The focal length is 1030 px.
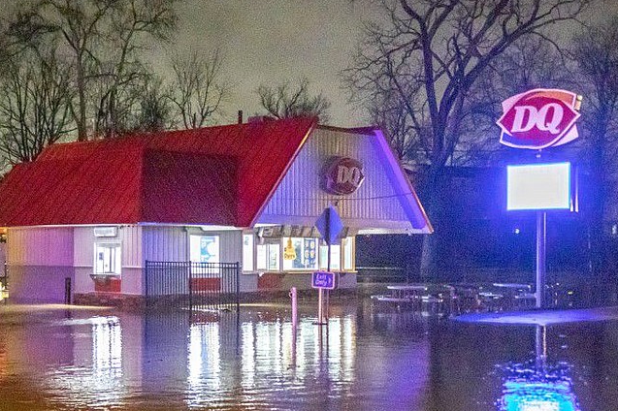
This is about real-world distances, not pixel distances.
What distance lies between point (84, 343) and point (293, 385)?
24.1 feet

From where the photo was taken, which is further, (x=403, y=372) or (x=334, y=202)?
(x=334, y=202)

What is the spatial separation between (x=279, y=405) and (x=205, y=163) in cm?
2345

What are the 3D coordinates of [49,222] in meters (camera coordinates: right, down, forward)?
(-9.27, 0.60, 36.33)

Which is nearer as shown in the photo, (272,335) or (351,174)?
(272,335)

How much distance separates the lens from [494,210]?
6870 cm

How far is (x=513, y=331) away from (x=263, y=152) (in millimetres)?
14921

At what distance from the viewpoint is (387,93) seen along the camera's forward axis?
164ft

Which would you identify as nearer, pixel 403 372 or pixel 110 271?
pixel 403 372

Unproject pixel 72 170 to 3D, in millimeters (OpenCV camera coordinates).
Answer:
(-8701, -1310, 37467)

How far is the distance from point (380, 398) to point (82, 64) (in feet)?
154

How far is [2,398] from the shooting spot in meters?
13.0

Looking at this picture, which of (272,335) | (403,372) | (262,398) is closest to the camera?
(262,398)

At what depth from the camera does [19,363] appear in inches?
665

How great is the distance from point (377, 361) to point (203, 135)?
76.6ft

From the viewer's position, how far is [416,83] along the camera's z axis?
50.0 m

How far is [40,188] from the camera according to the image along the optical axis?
3854 cm

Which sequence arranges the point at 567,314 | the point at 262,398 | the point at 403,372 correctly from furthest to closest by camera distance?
the point at 567,314
the point at 403,372
the point at 262,398

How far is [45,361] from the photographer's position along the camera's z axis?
17.4m

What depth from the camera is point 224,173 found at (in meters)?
36.2

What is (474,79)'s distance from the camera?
162 ft

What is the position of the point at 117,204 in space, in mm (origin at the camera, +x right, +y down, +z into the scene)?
(-6299, -54, 33620)

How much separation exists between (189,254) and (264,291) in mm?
4113
